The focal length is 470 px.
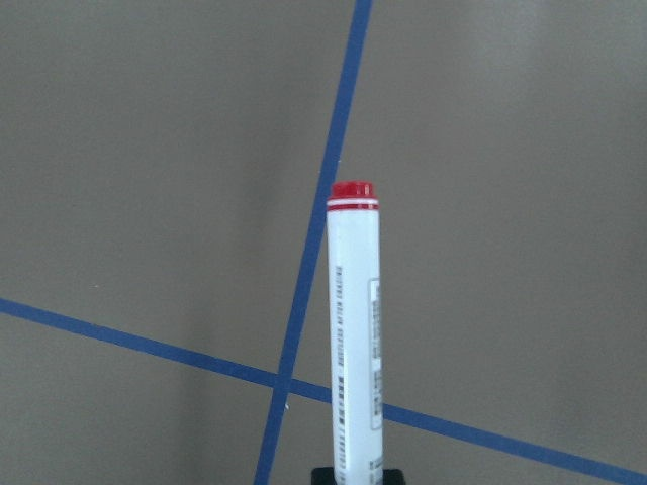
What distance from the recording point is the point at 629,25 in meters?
0.269

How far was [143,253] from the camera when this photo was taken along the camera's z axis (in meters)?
0.315

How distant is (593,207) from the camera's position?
0.914ft

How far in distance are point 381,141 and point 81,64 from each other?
0.676 ft

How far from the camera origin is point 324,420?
0.306 metres

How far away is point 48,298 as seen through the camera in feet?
1.069

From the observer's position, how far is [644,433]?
28.3cm

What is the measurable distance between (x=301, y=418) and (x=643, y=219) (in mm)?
243

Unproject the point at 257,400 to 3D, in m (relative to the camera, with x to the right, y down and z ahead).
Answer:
(-0.044, 0.104, 0.311)

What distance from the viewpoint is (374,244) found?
0.416 feet

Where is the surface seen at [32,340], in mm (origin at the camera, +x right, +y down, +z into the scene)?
(-205, 67, 329)

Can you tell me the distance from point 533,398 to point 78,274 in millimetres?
309

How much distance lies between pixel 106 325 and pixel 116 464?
98 mm

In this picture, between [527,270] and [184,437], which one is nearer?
[527,270]

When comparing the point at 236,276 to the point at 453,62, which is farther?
the point at 236,276

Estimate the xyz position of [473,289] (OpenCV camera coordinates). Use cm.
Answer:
(9.3, 2.8, 29.0)

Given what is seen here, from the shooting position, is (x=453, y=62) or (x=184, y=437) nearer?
(x=453, y=62)

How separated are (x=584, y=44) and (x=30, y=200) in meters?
0.368

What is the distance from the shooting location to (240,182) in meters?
0.304

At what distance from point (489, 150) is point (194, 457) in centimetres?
27.9

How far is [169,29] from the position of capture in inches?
11.89
